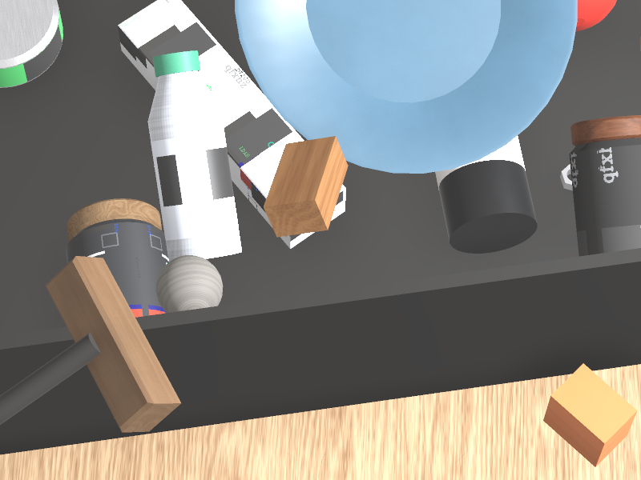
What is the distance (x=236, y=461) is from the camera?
1333 mm

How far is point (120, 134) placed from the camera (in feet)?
4.708

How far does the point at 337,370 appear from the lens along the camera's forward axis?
4.240 feet

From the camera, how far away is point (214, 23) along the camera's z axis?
147.5cm

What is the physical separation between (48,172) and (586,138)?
0.372m

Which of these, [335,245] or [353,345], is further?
[335,245]

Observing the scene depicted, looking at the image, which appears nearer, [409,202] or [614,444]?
[614,444]

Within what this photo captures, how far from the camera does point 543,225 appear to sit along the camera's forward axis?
140.7 centimetres

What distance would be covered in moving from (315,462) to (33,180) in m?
0.284

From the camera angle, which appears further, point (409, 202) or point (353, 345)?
point (409, 202)

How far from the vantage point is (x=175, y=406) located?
1.009 m

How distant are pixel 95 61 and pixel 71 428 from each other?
291 millimetres

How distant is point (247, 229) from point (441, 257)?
13.5cm

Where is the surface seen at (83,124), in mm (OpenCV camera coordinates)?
(-167, -82, 1438)

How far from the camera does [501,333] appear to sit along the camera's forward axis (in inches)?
50.31

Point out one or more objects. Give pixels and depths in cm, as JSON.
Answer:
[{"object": "bottle", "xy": [191, 162], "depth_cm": 131.8}, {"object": "jar", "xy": [606, 183], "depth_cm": 133.8}]

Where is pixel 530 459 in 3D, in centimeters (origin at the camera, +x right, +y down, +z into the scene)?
(13.8, 14.4, 133.5)

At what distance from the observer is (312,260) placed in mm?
1393
